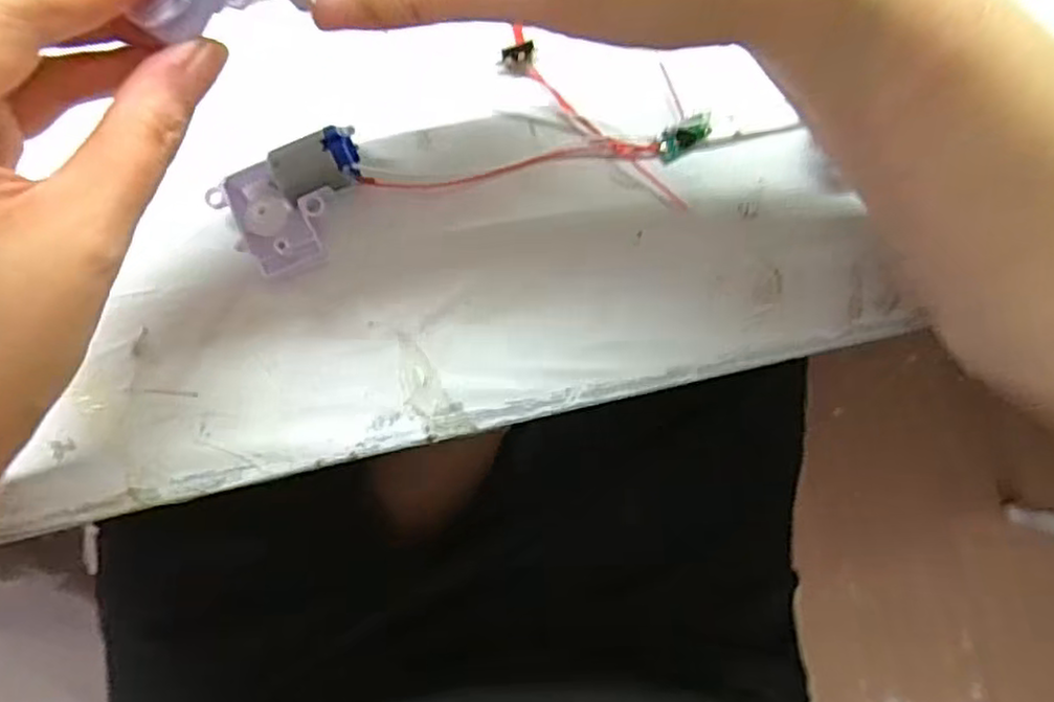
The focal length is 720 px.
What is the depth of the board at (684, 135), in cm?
24.2
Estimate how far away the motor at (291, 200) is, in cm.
23.3
